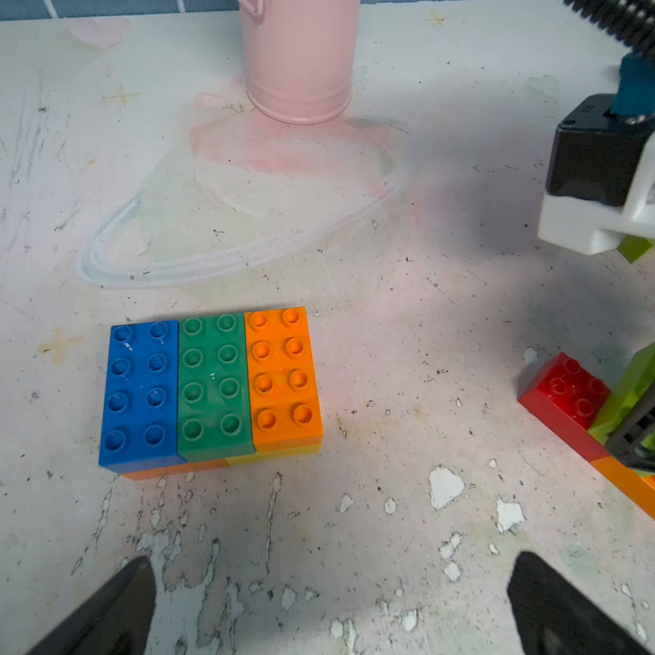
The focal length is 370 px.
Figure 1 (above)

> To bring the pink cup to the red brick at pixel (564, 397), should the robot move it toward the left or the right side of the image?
right
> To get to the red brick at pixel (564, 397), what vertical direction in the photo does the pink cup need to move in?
down
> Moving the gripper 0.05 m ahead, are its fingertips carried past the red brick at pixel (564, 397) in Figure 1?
nope
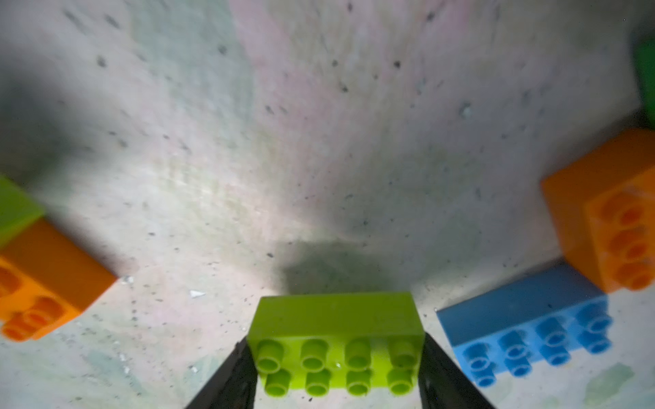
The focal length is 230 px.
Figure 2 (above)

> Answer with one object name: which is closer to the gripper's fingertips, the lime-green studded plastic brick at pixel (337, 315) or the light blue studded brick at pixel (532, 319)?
the lime-green studded plastic brick
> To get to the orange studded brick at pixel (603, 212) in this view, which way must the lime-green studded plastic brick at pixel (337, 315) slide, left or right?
right
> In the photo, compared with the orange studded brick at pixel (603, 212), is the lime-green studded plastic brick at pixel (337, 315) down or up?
down
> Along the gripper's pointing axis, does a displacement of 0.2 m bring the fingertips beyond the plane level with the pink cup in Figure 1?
nope
